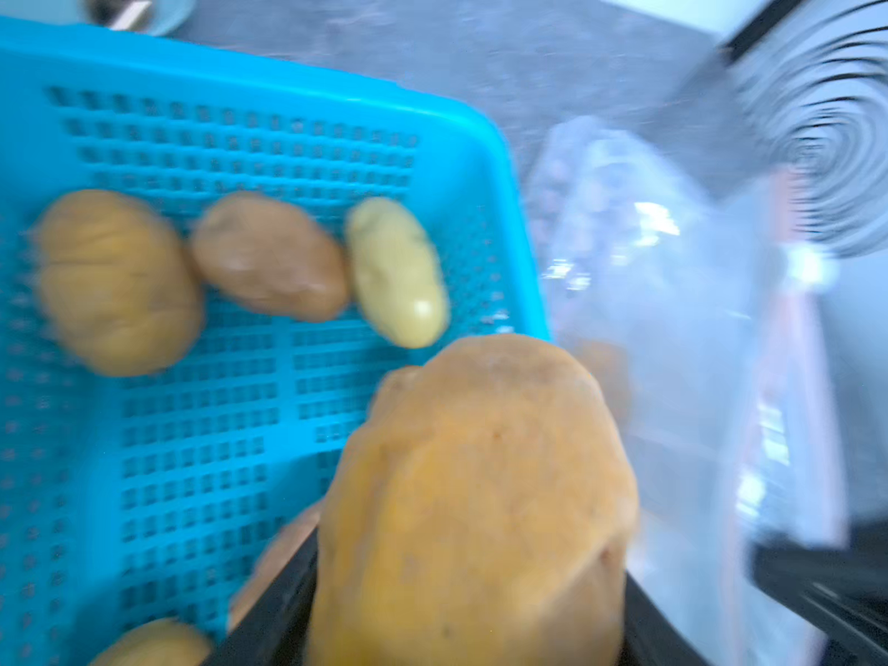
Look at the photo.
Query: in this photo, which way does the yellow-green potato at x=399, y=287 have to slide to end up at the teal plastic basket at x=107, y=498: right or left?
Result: left
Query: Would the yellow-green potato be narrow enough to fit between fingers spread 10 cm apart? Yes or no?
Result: yes
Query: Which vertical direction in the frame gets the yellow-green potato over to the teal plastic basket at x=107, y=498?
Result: down
